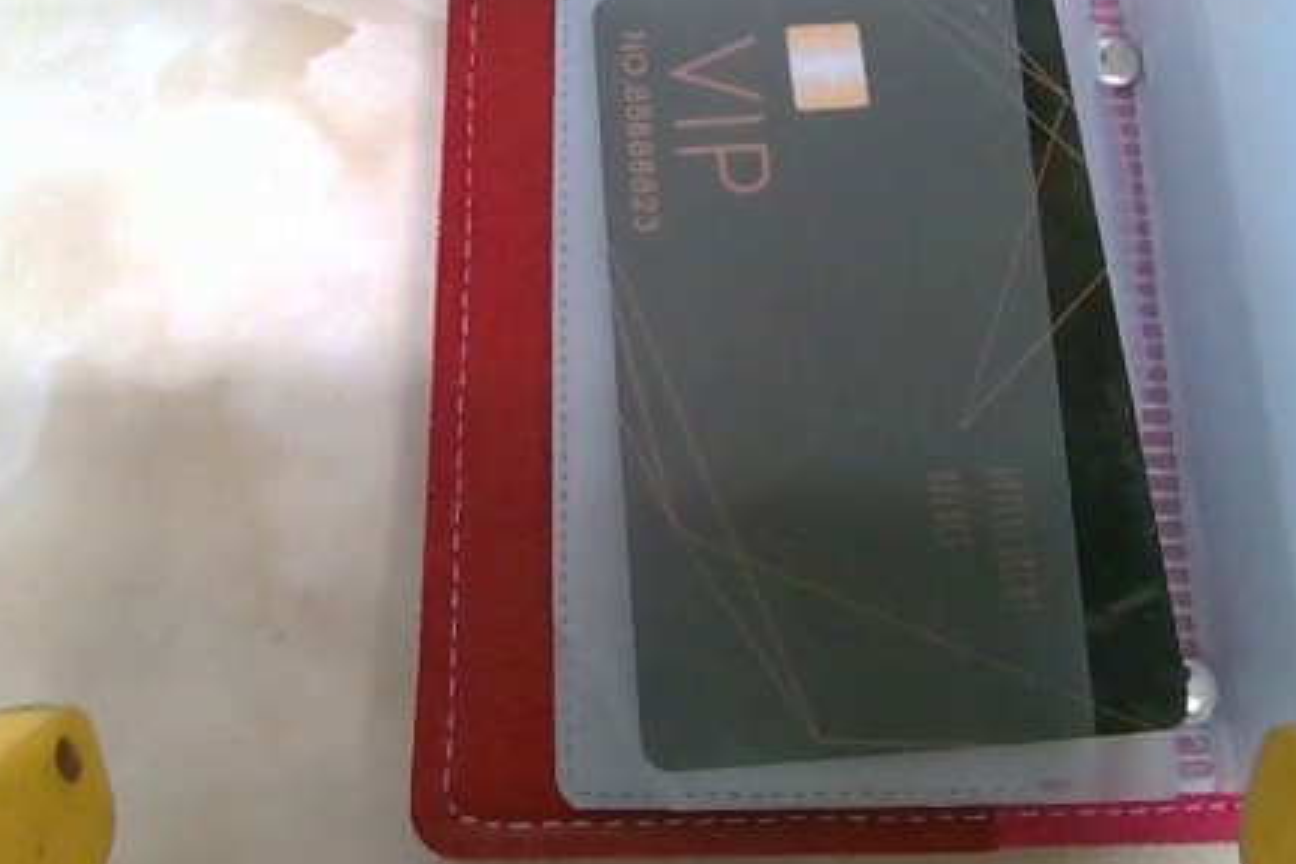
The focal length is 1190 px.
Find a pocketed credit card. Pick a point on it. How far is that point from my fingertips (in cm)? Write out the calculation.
Where the fingertips would meet: pixel (677, 776), depth ≈ 9.4 cm
Pocketed credit card: pixel (898, 547), depth ≈ 12.0 cm
Forward = object depth - fingertip depth = 12.0 - 9.4 = 2.6 cm
Right of the fingertips ≈ 2.3 cm
Down from the fingertips ≈ -1.4 cm
Straight-line distance = √(forward² + right² + down²) = √(2.6² + 2.3² + (-1.4)²) = 3.7 cm
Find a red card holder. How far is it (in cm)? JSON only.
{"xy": [490, 802], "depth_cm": 11.5}
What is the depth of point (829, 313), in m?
0.127
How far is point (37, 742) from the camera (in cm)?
8.5
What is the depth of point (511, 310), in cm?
12.9
